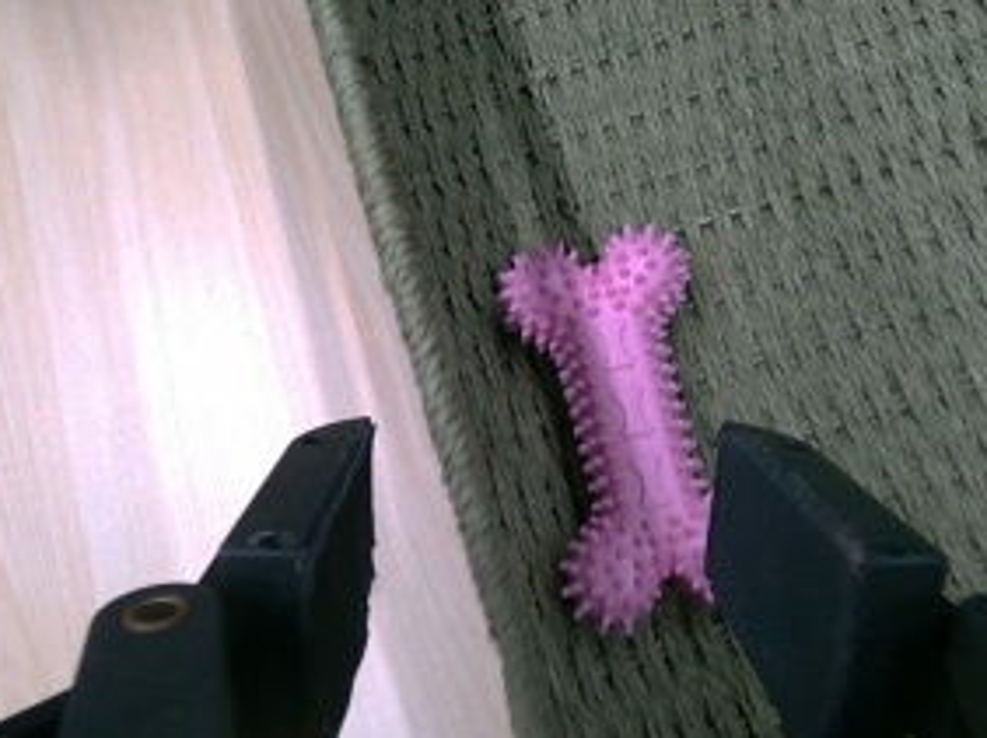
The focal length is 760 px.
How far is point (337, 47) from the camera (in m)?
0.154
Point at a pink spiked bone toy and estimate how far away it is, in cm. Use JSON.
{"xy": [586, 309], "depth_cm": 22.6}
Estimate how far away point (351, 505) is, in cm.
8.9
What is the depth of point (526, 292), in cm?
22.9
